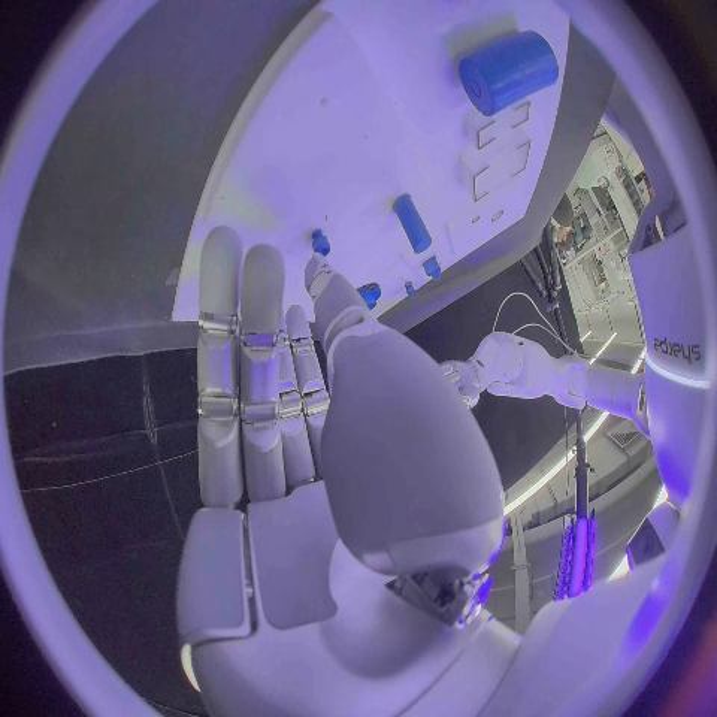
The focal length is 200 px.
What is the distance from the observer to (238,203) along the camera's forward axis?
100 millimetres

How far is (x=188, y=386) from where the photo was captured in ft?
1.961

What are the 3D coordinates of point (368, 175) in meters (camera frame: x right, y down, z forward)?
(0.012, -0.107, 0.125)

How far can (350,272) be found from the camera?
0.783 ft

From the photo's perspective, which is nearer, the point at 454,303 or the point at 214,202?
the point at 214,202

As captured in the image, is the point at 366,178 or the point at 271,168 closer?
the point at 271,168

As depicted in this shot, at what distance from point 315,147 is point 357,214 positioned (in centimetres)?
6.9

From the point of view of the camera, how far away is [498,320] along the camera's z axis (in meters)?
0.650

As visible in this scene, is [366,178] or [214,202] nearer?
[214,202]

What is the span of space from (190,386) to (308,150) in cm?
78.4

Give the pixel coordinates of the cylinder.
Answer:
[507, 70]

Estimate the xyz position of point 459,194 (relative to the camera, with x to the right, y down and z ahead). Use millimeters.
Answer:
(115, -140, 171)

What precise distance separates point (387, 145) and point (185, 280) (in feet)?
0.562

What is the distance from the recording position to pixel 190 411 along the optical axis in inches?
22.93

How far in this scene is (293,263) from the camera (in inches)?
7.03

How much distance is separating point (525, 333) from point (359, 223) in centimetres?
81.2

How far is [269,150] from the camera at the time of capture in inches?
3.26

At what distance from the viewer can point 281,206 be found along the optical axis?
0.120 m
